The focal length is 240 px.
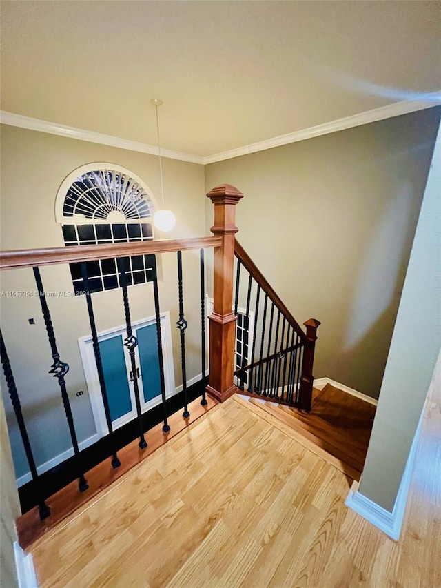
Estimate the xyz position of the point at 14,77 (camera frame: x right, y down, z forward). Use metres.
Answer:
(-1.61, -1.69, 1.85)

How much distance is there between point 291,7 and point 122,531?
8.49 feet

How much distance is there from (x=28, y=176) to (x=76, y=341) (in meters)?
2.16

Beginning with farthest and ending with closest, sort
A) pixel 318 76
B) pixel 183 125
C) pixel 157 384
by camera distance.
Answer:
pixel 157 384, pixel 183 125, pixel 318 76

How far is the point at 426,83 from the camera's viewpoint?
1953mm

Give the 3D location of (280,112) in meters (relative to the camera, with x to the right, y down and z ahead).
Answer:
(0.63, -1.91, 2.49)

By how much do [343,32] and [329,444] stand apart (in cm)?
247

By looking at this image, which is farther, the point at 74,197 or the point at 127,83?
the point at 74,197

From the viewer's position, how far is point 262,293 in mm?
4465

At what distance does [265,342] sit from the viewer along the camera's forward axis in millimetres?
4070

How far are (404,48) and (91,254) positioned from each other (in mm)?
2301

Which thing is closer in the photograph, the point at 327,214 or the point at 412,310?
the point at 412,310

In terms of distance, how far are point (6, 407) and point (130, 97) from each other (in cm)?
385

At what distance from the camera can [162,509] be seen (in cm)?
100

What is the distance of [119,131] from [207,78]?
5.44 ft

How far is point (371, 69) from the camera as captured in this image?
5.86ft

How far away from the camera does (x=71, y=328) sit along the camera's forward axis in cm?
335

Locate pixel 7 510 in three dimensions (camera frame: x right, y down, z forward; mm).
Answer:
(-686, 699, 766)

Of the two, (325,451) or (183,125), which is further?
(183,125)

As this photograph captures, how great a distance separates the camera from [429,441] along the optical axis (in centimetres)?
163

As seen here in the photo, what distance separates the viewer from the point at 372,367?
2.93 m

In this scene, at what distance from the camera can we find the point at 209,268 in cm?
484

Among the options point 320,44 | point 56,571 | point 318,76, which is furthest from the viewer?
point 318,76
